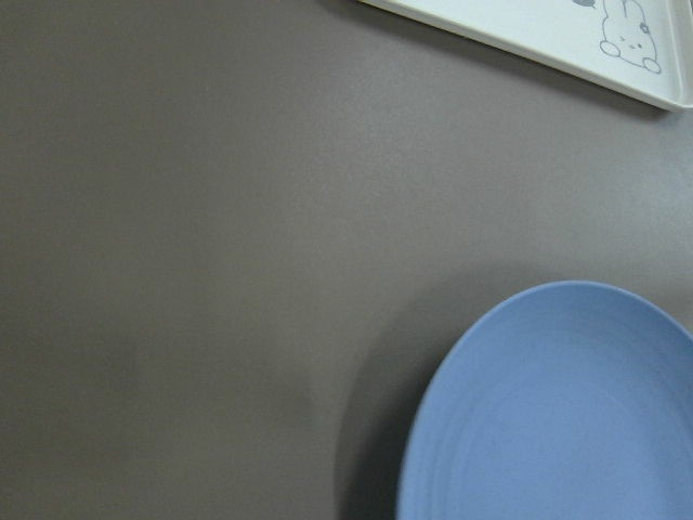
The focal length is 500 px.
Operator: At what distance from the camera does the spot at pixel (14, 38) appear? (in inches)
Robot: 8.6
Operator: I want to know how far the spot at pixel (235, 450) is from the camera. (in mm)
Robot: 207
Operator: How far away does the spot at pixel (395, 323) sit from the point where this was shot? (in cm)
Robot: 24.7
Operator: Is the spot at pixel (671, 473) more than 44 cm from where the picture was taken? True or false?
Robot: False.
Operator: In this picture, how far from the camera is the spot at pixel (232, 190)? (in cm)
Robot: 23.5
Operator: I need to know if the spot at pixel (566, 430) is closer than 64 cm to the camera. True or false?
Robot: True.
